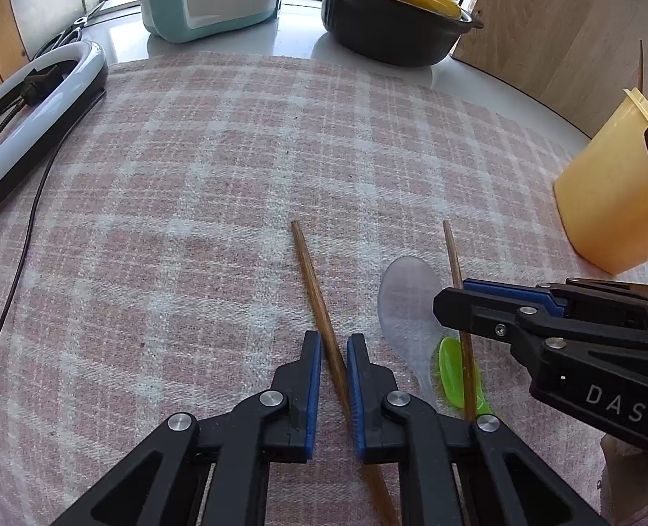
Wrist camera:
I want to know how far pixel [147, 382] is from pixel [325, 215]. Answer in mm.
Approximately 120 mm.

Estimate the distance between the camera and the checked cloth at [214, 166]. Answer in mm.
Approximately 154 mm.

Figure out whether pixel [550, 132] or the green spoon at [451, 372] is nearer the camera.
The green spoon at [451, 372].

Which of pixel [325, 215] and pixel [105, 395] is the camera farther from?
Pixel [325, 215].

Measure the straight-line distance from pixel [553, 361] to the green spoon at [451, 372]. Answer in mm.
Approximately 67 mm.

